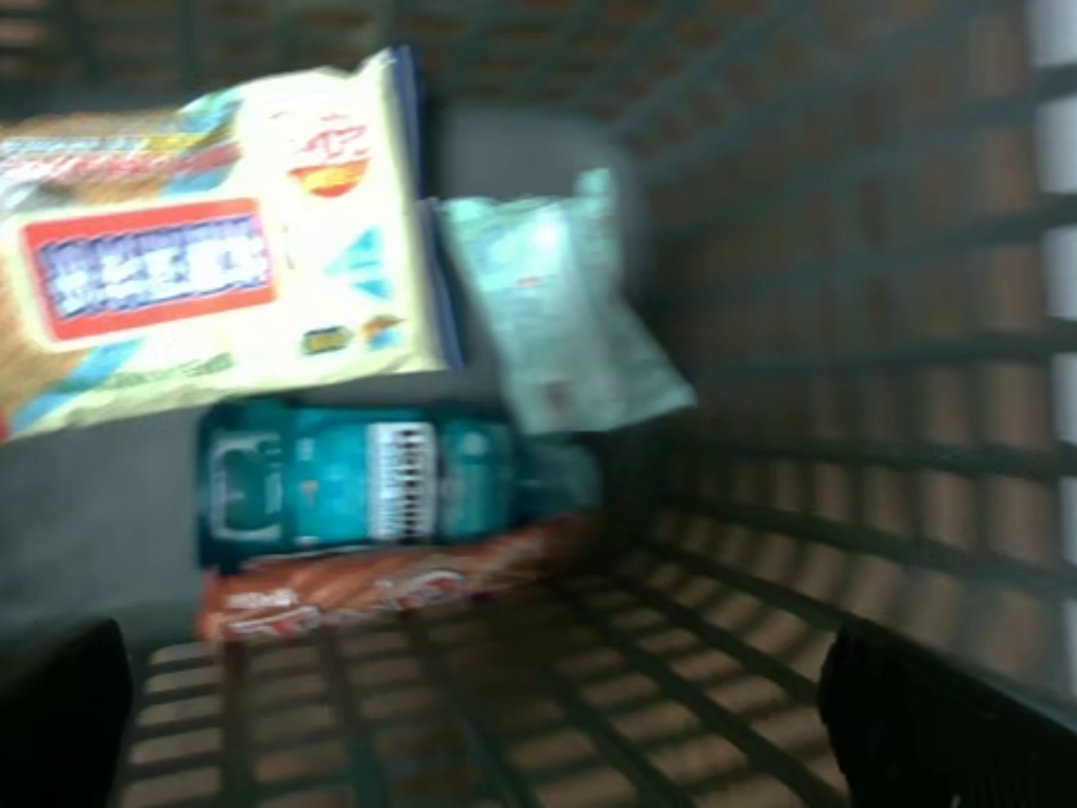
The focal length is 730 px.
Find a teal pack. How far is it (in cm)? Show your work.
Location: (326, 481)
Edges: (201, 487), (517, 478)
Size in the image = √((517 - 201)² + (487 - 478)²) = 316 px
True size ≈ 13.4 cm
Distance = focal length · true size / size in the image = 730 · 13.4 / 316 = 31.0 cm
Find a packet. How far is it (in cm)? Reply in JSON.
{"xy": [146, 261], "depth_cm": 26.9}
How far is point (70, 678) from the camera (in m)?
0.083
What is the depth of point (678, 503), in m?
0.361
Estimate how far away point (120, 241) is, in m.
0.264
